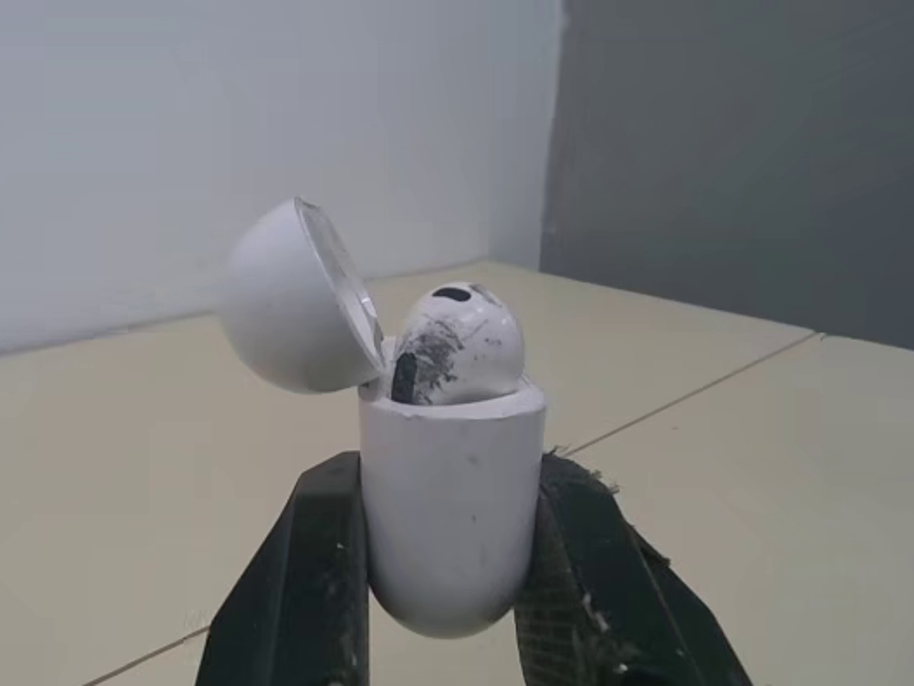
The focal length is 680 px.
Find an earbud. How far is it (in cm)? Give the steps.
Pixel: (459, 345)
Endpoints: (397, 343), (523, 343)
Apparent size = 523 - 397 = 126 px
Physical size ~ 1.4 cm
Depth = focal length * physical size / apparent size = 680 * 1.4 / 126 = 7.6 cm
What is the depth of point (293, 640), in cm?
6.1
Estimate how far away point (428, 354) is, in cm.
7.2
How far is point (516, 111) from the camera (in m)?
0.799
